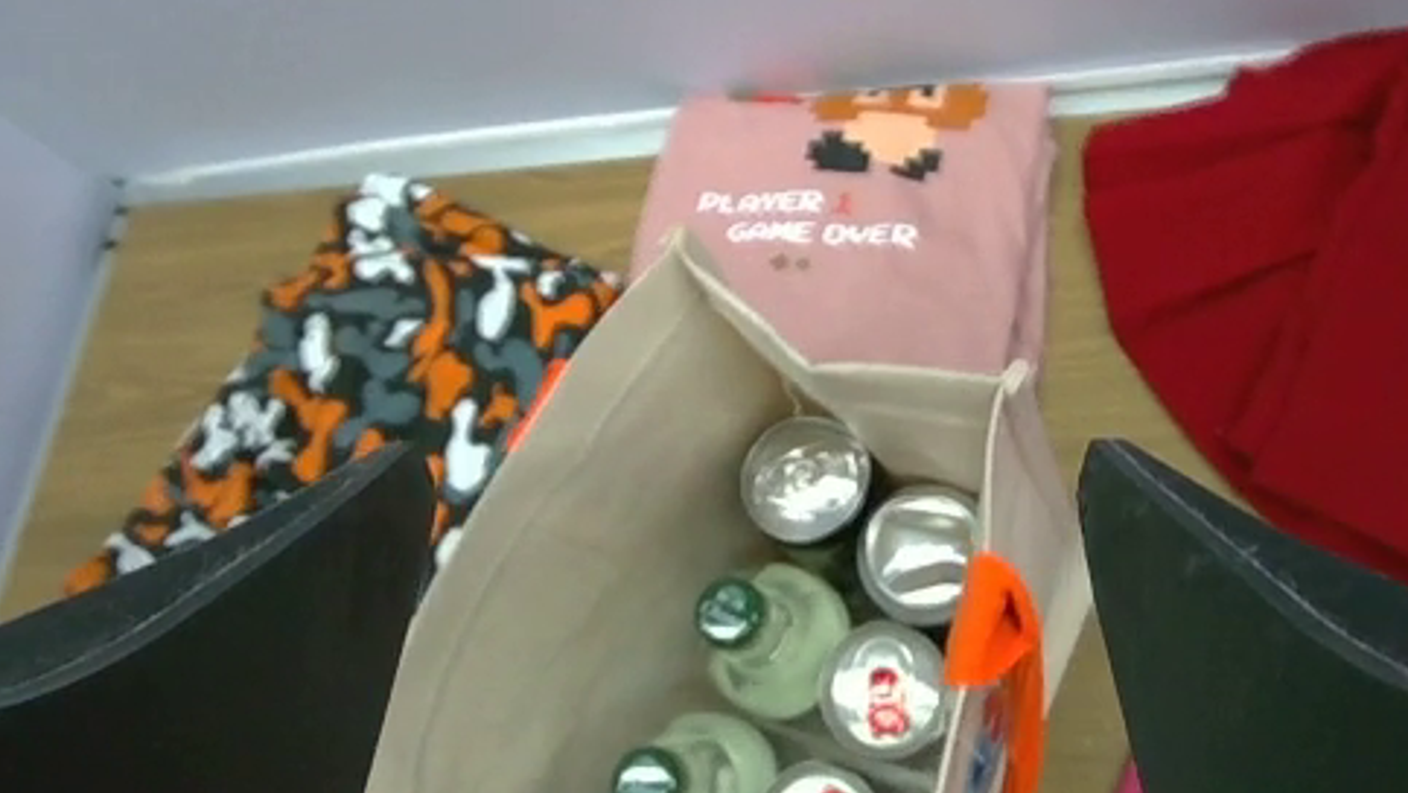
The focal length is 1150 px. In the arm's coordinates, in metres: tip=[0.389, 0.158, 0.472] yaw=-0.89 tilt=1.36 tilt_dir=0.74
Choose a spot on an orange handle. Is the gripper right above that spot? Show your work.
Orange handle: pixel (998, 634)
Where the gripper would land: (983, 720)
Offset right in the picture ~ 0.008 m
Offset up in the picture ~ 0.021 m
Picture right, in the arm's axes = (cos(yaw), sin(yaw)) = (cos(-0.89), sin(-0.89)) = (0.629, -0.777)
Picture up, in the arm's axes = (-sin(yaw), cos(yaw)) = (0.777, 0.629)
Move = offset right * picture right + offset up * picture up = 0.008 * (0.629, -0.777) + 0.021 * (0.777, 0.629) = (0.021, 0.007) m
Goal = tip + move = (0.389, 0.158) + (0.021, 0.007) = (0.410, 0.165) m
Length of the move = sqrt(0.021**2 + 0.007**2) = 0.022 m
Lined up (within 0.02 m)? 0.022 >= 0.02, so no
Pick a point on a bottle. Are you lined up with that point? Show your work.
Bottle: pixel (692, 785)
Where the gripper would land: (983, 720)
Offset right in the picture ~ -0.122 m
Offset up in the picture ~ -0.007 m
Picture right, in the arm's axes = (cos(yaw), sin(yaw)) = (cos(-0.89), sin(-0.89)) = (0.629, -0.777)
Picture up, in the arm's axes = (-sin(yaw), cos(yaw)) = (0.777, 0.629)
Move = offset right * picture right + offset up * picture up = -0.122 * (0.629, -0.777) + (-0.007) * (0.777, 0.629) = (-0.082, 0.090) m
Goal = tip + move = (0.389, 0.158) + (-0.082, 0.090) = (0.307, 0.248) m
Length of the move = sqrt((-0.082)**2 + 0.090**2) = 0.122 m
Lined up (within 0.02 m)? 0.122 >= 0.02, so no
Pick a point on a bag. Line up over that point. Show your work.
Bag: pixel (549, 660)
Where the gripper would land: (983, 720)
Offset right in the picture ~ -0.173 m
Offset up in the picture ~ 0.038 m
Picture right, in the arm's axes = (cos(yaw), sin(yaw)) = (cos(-0.89), sin(-0.89)) = (0.629, -0.777)
Picture up, in the arm's axes = (-sin(yaw), cos(yaw)) = (0.777, 0.629)
Move = offset right * picture right + offset up * picture up = -0.173 * (0.629, -0.777) + 0.038 * (0.777, 0.629) = (-0.079, 0.158) m
Goal = tip + move = (0.389, 0.158) + (-0.079, 0.158) = (0.310, 0.316) m
Length of the move = sqrt((-0.079)**2 + 0.158**2) = 0.177 m
Lined up already (within 0.02 m)? 0.177 >= 0.02, so no
